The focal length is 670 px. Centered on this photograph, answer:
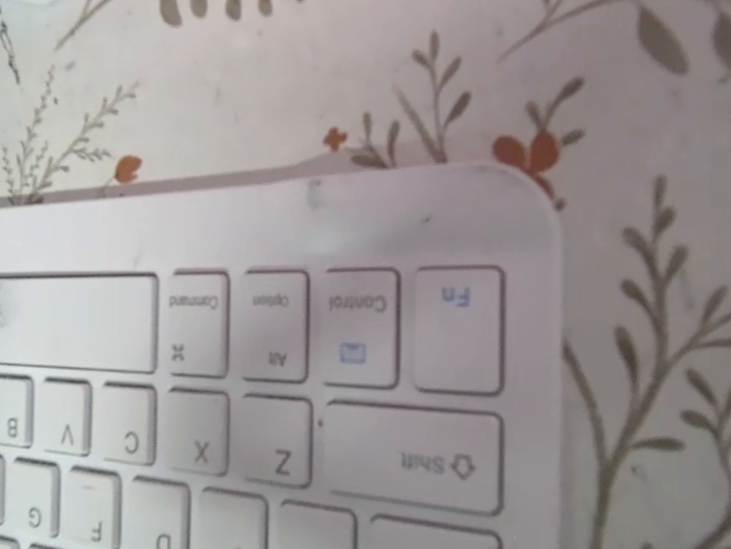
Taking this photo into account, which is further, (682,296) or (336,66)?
(336,66)

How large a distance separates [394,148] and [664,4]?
44 mm

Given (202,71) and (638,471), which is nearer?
(638,471)

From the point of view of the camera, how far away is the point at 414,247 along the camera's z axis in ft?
0.382

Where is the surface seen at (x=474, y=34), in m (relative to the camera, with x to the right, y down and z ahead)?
(0.017, -0.036, 0.116)

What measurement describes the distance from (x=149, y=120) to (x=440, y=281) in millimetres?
70

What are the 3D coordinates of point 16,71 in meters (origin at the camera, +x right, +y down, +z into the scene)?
(-0.084, -0.045, 0.154)

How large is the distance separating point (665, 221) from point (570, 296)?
0.016 meters

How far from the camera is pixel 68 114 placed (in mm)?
147

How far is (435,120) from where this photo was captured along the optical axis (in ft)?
0.383

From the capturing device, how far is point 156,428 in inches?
5.26

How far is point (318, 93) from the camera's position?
0.410 ft

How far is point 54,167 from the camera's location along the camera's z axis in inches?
5.82

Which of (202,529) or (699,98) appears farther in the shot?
(202,529)

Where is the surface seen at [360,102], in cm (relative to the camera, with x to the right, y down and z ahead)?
(-0.2, -2.8, 12.2)

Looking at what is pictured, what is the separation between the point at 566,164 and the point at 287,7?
0.059 m

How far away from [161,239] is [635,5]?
92 mm

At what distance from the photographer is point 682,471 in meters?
0.100

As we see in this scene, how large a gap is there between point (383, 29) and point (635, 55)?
41 millimetres

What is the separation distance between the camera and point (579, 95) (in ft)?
0.359

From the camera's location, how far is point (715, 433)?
0.099m
